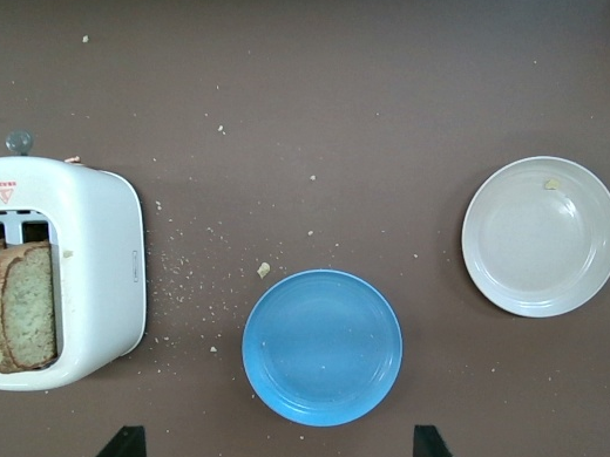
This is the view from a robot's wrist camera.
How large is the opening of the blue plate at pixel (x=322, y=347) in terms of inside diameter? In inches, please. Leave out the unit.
7.3

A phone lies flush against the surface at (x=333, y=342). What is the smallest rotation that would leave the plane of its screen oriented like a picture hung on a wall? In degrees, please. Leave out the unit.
87

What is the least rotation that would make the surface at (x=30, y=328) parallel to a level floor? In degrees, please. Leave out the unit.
86

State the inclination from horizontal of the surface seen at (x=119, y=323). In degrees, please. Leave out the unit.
90

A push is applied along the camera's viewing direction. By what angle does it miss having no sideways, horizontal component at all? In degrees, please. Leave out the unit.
1

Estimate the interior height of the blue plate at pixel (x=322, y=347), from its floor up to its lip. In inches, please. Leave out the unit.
0.7

